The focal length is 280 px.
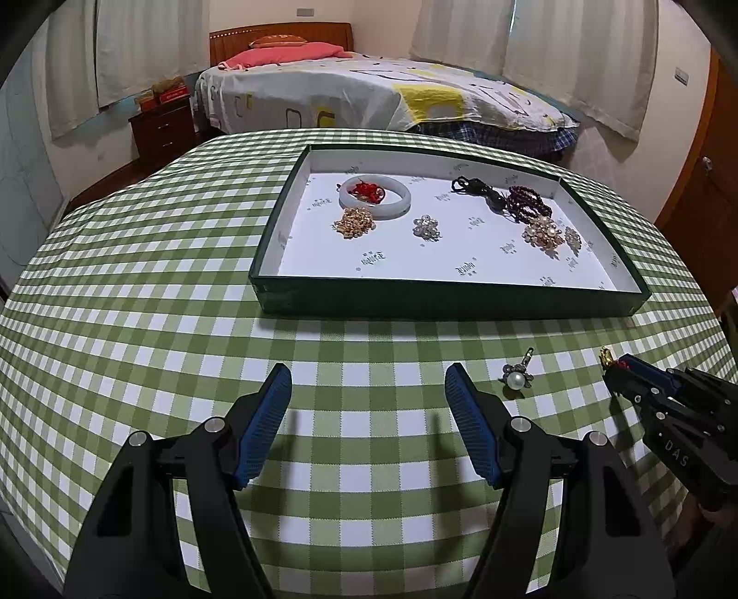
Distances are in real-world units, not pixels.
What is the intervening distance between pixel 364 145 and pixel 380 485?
314 millimetres

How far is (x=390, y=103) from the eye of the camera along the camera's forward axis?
1.553ft

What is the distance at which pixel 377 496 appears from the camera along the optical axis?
0.111 meters

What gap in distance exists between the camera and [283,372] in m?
0.111

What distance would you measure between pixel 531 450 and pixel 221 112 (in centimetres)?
183.9

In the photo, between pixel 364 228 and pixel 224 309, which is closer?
pixel 224 309

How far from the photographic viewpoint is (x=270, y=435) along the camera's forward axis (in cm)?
8.7

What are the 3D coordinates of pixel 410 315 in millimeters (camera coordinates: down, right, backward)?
(11, 26, -179)

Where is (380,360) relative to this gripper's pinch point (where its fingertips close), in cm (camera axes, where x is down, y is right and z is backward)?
(0.2, 0.7, -3.1)

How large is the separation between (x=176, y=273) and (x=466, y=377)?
223 mm

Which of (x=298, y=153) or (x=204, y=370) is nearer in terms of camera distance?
(x=204, y=370)

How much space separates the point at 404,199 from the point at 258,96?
3.260ft

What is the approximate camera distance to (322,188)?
0.923ft

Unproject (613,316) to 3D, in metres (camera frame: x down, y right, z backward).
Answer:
(0.018, 0.226, -0.190)

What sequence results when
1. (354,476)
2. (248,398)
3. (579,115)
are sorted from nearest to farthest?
(248,398), (354,476), (579,115)

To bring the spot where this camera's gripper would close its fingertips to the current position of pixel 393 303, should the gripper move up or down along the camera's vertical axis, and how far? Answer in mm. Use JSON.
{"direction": "up", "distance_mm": 31}

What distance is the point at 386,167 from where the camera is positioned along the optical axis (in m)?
0.305

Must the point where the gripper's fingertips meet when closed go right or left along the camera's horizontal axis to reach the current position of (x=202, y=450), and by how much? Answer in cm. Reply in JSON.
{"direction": "left", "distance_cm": 4.6}

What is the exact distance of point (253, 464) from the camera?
0.068m

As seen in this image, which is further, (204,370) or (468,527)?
(204,370)

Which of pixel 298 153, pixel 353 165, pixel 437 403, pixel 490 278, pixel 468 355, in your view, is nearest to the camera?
pixel 437 403

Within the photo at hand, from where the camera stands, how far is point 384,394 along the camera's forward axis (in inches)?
5.82

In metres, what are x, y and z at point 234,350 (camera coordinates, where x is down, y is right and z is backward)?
(0.032, -0.082, -0.158)

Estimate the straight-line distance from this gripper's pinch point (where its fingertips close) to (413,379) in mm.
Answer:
37

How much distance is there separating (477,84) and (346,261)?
1.249 m

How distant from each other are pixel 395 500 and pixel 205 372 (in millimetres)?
127

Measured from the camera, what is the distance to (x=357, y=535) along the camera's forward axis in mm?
98
